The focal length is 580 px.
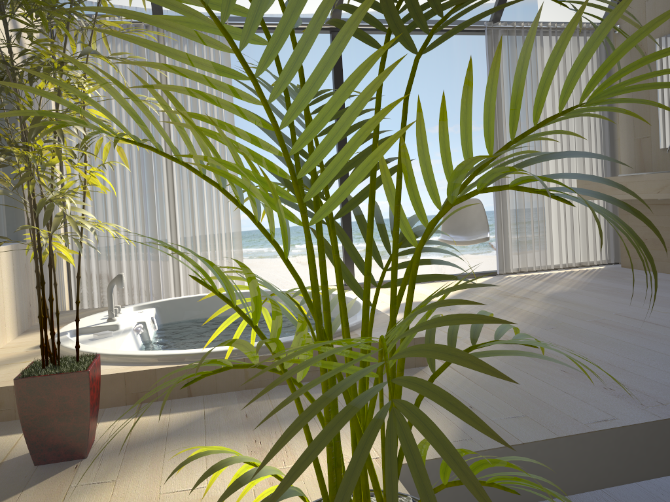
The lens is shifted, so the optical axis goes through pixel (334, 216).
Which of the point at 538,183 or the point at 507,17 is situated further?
the point at 507,17

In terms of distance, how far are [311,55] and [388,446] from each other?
1502 centimetres

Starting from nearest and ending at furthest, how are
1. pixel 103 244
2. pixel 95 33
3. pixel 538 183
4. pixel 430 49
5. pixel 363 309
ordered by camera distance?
pixel 430 49
pixel 363 309
pixel 95 33
pixel 103 244
pixel 538 183

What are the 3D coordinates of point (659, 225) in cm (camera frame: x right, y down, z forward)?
(254, 7, 453)

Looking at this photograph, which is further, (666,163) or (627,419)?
(666,163)

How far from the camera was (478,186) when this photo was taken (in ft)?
2.10

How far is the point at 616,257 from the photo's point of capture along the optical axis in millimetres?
5062

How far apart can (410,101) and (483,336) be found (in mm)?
12721

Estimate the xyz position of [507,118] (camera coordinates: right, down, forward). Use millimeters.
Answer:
(1430, -811, 4805)

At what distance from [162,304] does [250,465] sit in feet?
9.48

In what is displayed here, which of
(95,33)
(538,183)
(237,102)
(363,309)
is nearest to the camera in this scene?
(363,309)

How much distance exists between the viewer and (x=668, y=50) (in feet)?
2.32

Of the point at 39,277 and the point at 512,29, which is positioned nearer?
the point at 39,277

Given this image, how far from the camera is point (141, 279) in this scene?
4130 millimetres

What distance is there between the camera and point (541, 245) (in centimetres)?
490

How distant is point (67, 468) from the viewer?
1.64m

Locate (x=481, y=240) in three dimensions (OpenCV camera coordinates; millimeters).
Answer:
(1034, 169, 4095)

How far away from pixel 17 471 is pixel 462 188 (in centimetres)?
156

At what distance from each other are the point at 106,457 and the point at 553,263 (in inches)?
160

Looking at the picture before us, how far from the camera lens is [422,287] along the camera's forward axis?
449cm

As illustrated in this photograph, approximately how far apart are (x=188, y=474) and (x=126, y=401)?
27.4 inches

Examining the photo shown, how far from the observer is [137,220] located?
413 cm

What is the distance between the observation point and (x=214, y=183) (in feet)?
2.63
